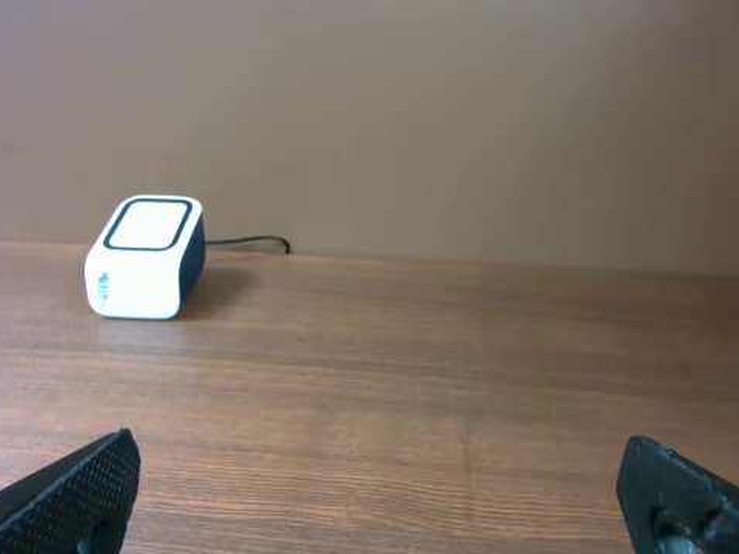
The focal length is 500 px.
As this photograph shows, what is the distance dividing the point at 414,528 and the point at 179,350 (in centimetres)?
25.9

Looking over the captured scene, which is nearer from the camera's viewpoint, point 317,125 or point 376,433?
point 376,433

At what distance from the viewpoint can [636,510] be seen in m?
0.087

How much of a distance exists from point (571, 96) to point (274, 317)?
399 mm

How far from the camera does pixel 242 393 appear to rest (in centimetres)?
39.1

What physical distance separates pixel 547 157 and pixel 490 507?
410 mm

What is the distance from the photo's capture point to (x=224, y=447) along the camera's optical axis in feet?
1.117

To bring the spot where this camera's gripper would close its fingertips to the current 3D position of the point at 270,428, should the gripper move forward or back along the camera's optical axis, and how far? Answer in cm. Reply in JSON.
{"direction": "forward", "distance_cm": 26.2}

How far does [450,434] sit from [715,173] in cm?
46.8

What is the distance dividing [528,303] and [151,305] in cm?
38.3

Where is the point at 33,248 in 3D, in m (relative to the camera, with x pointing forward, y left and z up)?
(0.627, 0.420, 0.036)

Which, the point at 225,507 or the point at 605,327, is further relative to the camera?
the point at 605,327

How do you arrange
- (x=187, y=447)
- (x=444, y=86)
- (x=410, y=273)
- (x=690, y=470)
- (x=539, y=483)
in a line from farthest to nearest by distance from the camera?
1. (x=410, y=273)
2. (x=444, y=86)
3. (x=187, y=447)
4. (x=539, y=483)
5. (x=690, y=470)

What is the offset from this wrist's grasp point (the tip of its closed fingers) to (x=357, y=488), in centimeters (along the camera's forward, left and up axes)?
(21.8, 0.9, -9.8)

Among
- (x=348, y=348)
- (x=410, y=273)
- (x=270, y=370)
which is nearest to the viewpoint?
(x=270, y=370)

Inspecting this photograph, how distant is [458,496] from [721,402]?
25.2cm

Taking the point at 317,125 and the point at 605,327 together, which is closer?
the point at 605,327

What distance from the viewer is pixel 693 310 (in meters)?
0.539

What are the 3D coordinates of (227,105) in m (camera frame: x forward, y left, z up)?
(0.564, 0.160, 0.194)

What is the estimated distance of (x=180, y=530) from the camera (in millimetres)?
283

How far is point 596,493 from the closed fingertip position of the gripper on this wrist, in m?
0.282

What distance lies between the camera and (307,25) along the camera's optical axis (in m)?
0.523

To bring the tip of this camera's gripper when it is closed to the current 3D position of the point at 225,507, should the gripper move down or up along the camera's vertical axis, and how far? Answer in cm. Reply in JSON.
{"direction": "down", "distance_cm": 10.2}

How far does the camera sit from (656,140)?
0.557m

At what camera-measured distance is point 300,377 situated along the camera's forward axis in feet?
1.349

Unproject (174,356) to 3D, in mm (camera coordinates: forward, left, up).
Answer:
(433, 167, -68)

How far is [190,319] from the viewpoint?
48.9 cm
